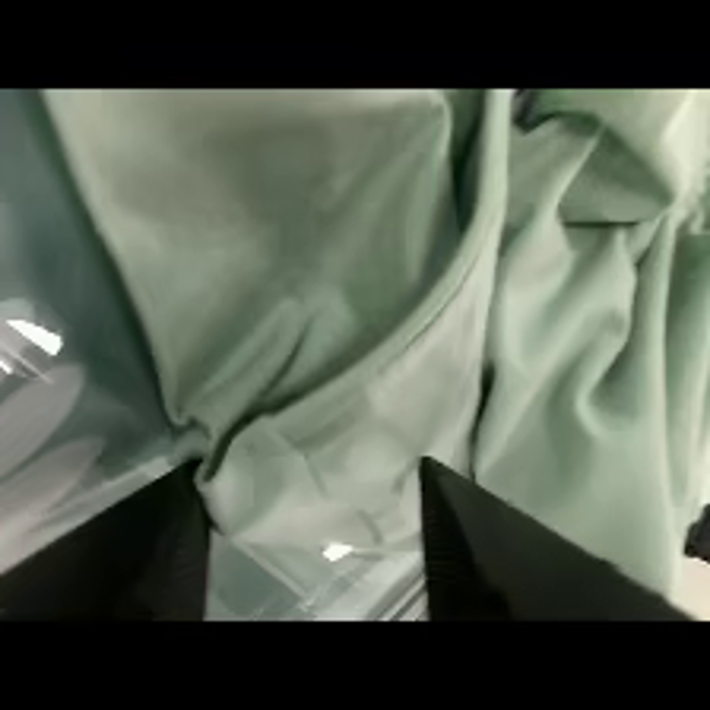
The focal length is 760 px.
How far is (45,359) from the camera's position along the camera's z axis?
133mm

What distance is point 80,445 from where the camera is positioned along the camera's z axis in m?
0.146

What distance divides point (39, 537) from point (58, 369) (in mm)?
37

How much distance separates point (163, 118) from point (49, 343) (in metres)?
0.044

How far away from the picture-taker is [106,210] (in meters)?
0.131

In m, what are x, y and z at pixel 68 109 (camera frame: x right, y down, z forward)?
(-0.041, -0.040, 0.118)

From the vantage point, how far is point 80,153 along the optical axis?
0.403ft

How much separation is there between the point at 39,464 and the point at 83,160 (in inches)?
2.22

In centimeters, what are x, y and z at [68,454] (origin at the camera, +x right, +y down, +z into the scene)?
(-5.0, 1.7, 14.5)

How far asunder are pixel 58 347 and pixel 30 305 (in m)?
0.010

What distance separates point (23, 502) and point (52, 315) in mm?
38

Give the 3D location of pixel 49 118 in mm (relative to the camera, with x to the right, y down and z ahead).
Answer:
(-43, -38, 116)

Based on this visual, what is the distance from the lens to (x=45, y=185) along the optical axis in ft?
0.393

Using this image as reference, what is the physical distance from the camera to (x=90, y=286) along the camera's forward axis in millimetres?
134

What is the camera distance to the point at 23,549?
148 millimetres

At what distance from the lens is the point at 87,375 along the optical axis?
0.462ft

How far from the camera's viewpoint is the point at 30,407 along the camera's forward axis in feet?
0.440
